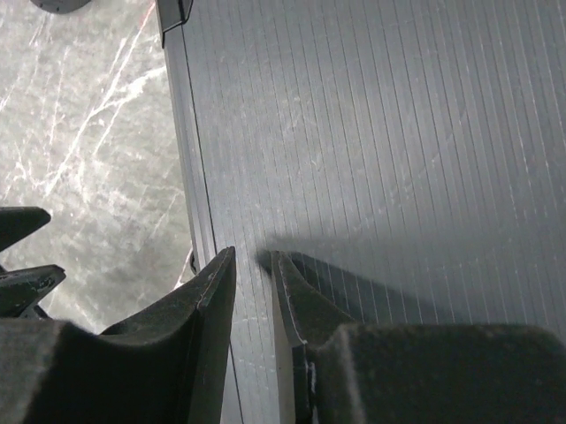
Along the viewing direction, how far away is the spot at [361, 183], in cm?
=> 13.8 cm
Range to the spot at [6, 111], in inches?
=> 16.3 in
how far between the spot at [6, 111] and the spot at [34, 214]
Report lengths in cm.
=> 23.1 cm
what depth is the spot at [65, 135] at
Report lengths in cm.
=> 36.6 cm
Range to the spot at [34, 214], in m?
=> 0.263 m
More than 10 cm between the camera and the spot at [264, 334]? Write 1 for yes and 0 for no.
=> 1
